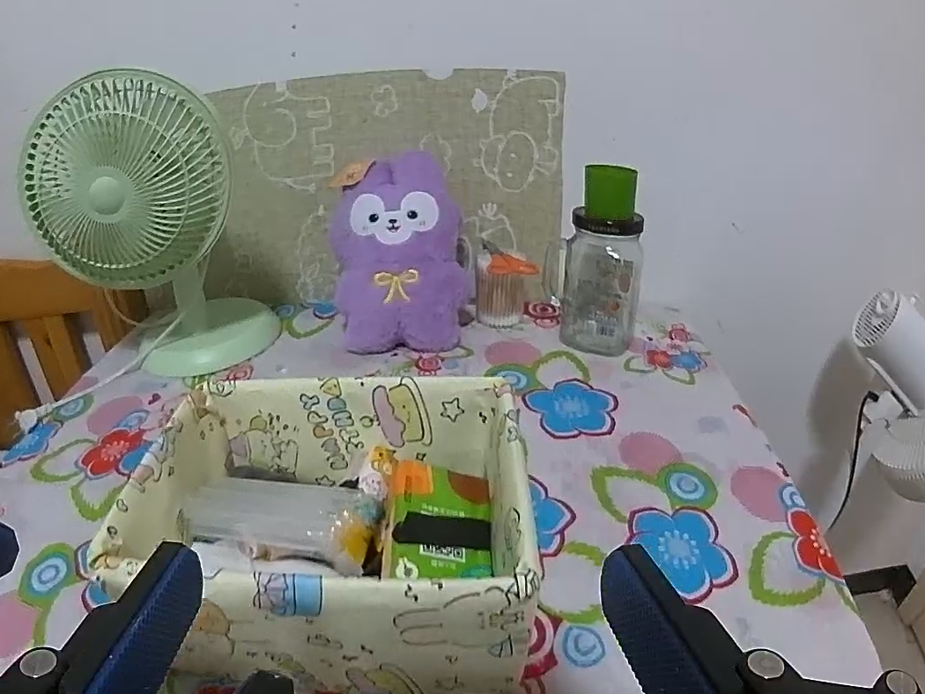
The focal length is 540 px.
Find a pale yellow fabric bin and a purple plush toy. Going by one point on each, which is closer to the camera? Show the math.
Pale yellow fabric bin: pixel (450, 638), depth: about 20.5 cm
Purple plush toy: pixel (402, 289), depth: about 52.0 cm
Depths: 20.5 < 52.0
Closer: pale yellow fabric bin
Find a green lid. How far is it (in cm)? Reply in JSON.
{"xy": [607, 181], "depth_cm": 44.3}
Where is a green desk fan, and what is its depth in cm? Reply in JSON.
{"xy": [128, 170], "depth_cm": 38.5}
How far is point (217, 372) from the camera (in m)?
0.545
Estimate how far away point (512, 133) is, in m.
0.543
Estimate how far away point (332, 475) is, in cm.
34.7
